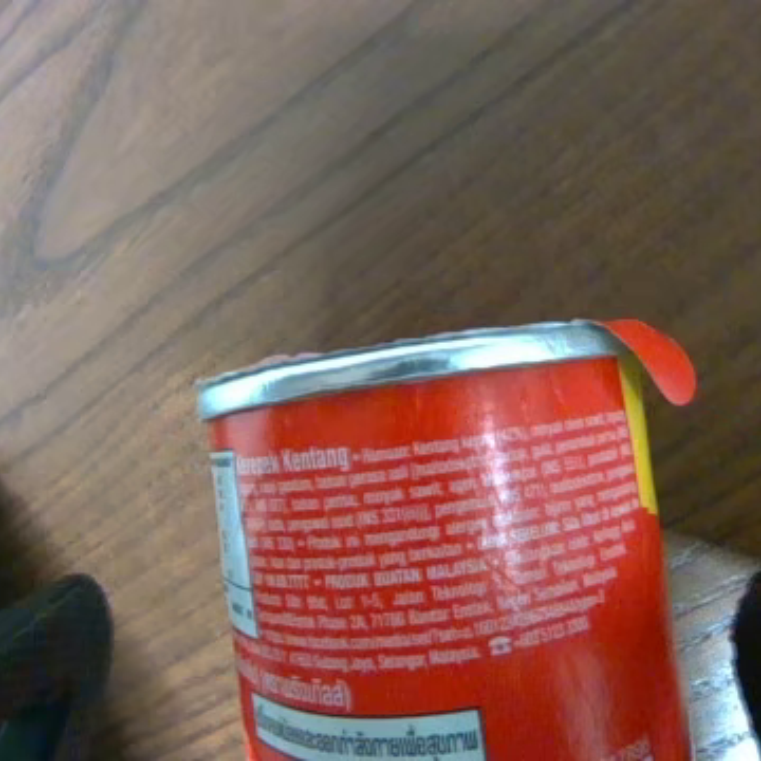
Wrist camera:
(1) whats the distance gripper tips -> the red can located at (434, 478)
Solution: 3.0 centimeters
